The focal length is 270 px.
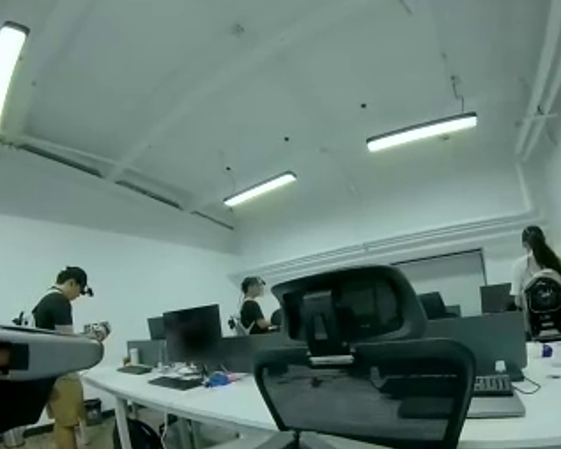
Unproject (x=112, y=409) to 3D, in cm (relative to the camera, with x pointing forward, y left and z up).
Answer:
(253.1, 219.9, -217.9)

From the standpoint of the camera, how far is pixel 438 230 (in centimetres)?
352.2

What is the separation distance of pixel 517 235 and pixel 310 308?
14.022 ft

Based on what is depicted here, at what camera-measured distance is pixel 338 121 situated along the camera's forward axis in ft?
11.35

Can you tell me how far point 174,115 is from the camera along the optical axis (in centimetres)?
293.5

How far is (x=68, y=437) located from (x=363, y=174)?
4739 millimetres

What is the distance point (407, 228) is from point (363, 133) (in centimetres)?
150.7

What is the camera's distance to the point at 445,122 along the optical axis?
99.79 inches

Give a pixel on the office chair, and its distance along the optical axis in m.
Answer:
(374, 361), 0.426 m

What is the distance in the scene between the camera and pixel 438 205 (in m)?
3.61

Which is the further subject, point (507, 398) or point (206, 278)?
point (206, 278)

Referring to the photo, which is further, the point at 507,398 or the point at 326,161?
the point at 326,161

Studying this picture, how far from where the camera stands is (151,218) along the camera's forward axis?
427.6 cm

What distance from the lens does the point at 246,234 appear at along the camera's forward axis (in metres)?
5.44

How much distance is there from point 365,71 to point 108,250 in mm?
3912

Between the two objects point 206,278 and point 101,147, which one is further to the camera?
point 206,278

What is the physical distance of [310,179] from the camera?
179.93 inches

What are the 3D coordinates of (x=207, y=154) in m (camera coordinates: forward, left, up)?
(3.901, 1.032, 1.023)
